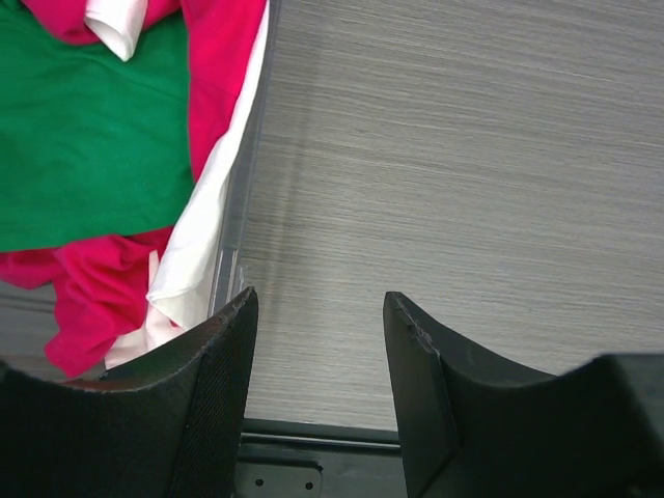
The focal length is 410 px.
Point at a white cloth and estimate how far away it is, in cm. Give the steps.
Pixel: (116, 21)
Opposite edges: (91, 30), (141, 30)
Apparent size = 141 − 91 = 50 px
True size ≈ 3.1 cm
Depth = focal length × true size / apparent size = 410 × 3.1 / 50 = 25.4 cm
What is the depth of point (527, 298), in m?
0.355
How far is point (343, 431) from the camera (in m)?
0.339
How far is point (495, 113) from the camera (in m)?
0.351
